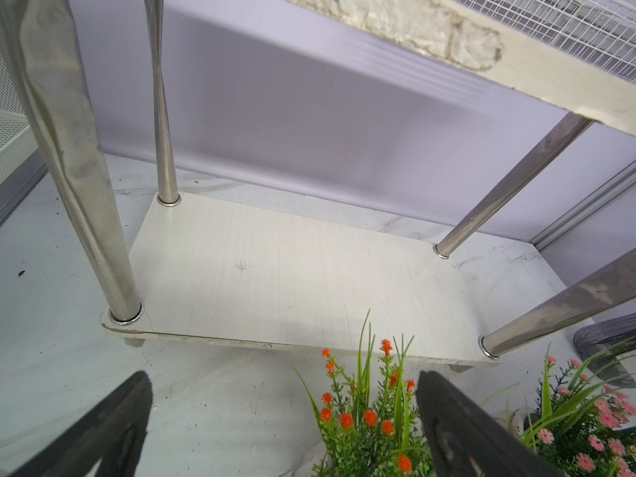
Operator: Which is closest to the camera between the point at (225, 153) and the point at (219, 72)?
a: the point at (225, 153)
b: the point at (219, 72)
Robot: b
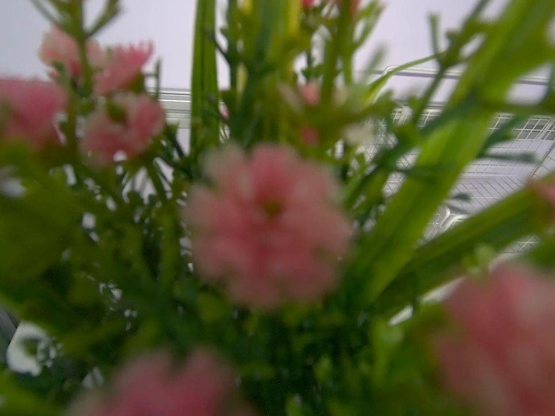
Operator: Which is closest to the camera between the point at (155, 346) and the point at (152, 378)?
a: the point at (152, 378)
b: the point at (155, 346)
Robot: a
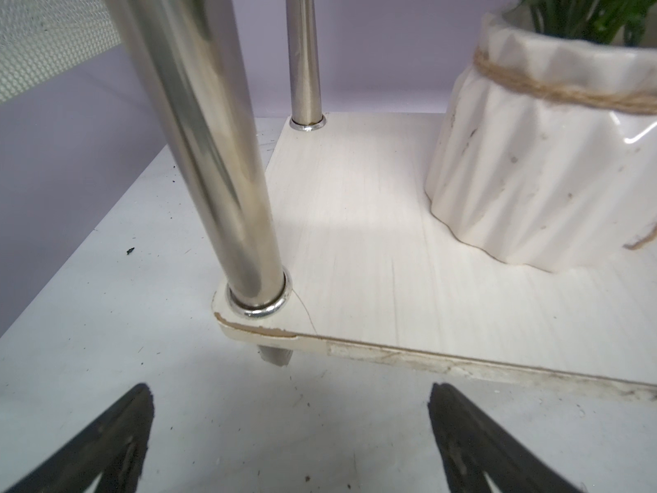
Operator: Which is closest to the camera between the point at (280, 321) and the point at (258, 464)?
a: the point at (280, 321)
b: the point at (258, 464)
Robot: a
